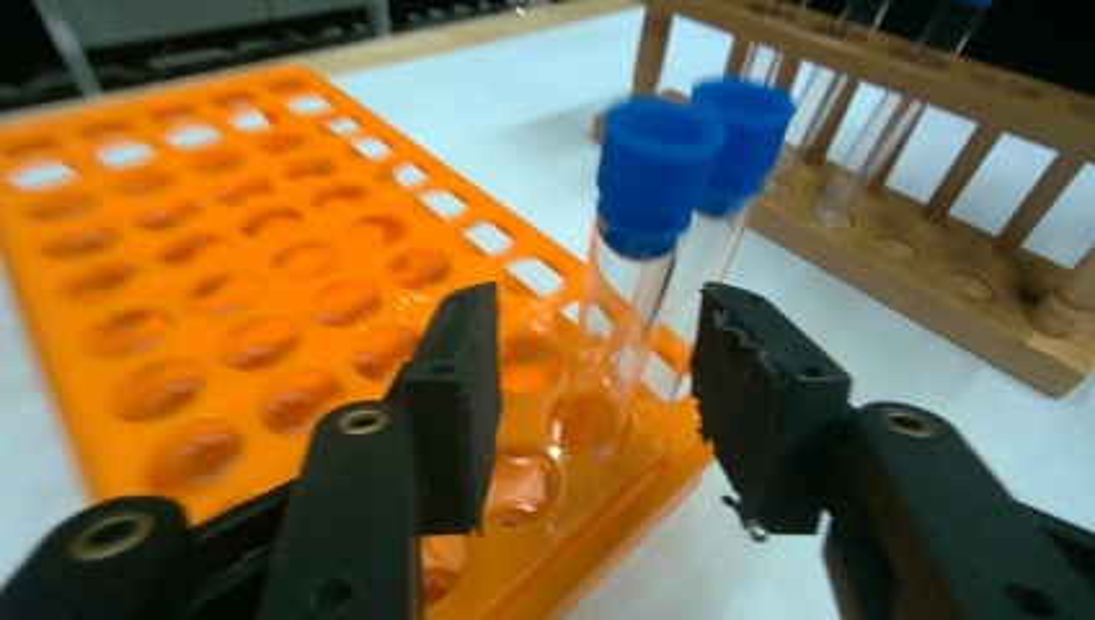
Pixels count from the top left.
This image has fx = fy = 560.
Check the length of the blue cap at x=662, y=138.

Around 0.9 in.

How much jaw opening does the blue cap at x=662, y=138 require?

Around 0.6 in.

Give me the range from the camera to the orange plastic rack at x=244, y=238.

Around 6.4 in.

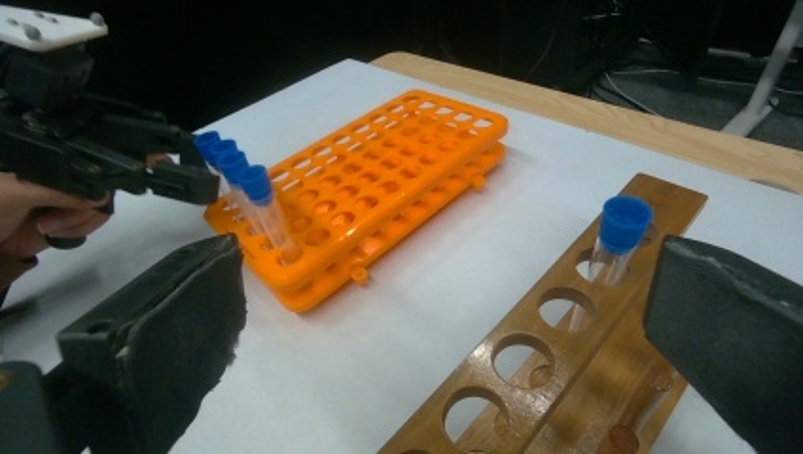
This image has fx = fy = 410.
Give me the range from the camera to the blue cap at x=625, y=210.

Around 5.9 in.

